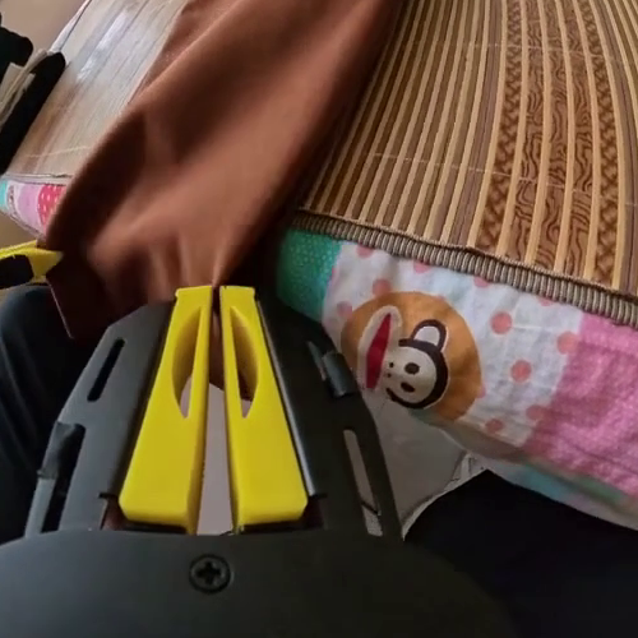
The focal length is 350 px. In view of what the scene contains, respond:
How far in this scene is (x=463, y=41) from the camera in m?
0.168

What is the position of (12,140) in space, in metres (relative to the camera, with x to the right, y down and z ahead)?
(-0.587, -0.364, 0.468)

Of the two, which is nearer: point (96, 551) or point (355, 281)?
point (96, 551)

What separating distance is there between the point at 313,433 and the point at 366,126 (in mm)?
161

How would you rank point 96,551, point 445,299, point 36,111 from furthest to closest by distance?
point 36,111 > point 445,299 > point 96,551

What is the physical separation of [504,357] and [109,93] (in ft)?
1.556

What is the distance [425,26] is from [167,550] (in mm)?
271

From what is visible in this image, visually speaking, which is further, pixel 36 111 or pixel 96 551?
pixel 36 111

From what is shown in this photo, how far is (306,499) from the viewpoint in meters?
0.065

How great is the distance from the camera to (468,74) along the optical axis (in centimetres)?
16.2

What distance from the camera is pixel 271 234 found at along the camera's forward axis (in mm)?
179

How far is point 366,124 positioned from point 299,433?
0.163 metres

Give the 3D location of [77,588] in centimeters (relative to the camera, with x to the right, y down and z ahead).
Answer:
(-3.2, 4.1, 3.5)

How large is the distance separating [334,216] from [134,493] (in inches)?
5.64

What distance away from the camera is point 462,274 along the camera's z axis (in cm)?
14.2

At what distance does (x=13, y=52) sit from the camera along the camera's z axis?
419mm

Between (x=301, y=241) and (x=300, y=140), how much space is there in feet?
0.164

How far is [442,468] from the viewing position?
59.0 cm

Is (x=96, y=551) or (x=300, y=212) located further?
(x=300, y=212)

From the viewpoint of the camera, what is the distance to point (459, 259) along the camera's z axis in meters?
0.142

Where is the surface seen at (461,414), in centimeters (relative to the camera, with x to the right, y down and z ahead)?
(6.4, 4.1, 15.2)

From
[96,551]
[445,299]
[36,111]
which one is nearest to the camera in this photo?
[96,551]

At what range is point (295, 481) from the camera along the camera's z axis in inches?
2.62
